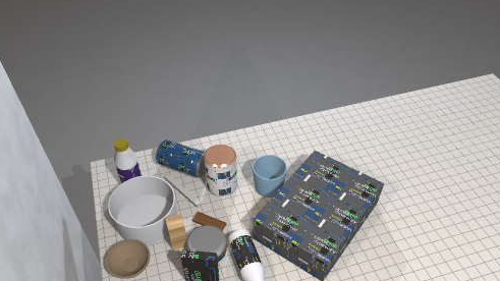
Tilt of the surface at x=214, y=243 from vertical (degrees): 90
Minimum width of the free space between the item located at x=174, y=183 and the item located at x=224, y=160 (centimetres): 4
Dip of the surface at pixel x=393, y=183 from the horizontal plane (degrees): 0
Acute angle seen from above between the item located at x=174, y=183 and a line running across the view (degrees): 45
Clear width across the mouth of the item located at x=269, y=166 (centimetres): 7
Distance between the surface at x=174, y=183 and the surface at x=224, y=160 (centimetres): 16
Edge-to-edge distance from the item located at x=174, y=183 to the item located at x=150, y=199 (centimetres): 3
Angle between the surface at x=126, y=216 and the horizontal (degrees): 0
